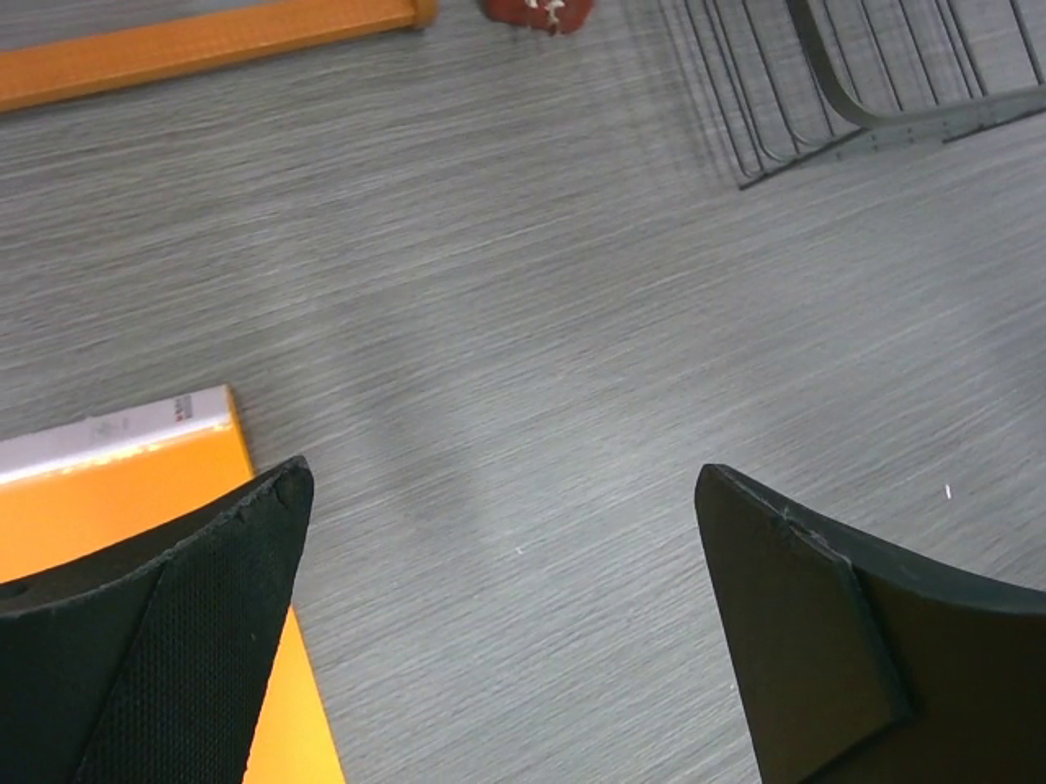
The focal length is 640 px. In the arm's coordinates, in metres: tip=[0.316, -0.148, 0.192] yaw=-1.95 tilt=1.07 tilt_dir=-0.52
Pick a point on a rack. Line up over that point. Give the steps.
Rack: at (772, 90)
Spot straight below the gripper: (423, 490)
Offset right in the image: about 0.212 m
Offset up in the image: about 0.251 m
Image right, in the arm's axes = (cos(yaw), sin(yaw)) = (cos(-1.95), sin(-1.95)) = (-0.370, -0.929)
Image up, in the arm's axes = (-sin(yaw), cos(yaw)) = (0.929, -0.370)
Move = offset right * image right + offset up * image up = 0.212 * (-0.370, -0.929) + 0.251 * (0.929, -0.370) = (0.155, -0.290) m
New position = tip + move = (0.316, -0.148) + (0.155, -0.290) = (0.471, -0.438) m
Length of the move = sqrt(0.155^2 + (-0.290)^2) = 0.329 m
Already lined up (within 0.02 m)? 0.329 >= 0.02, so no
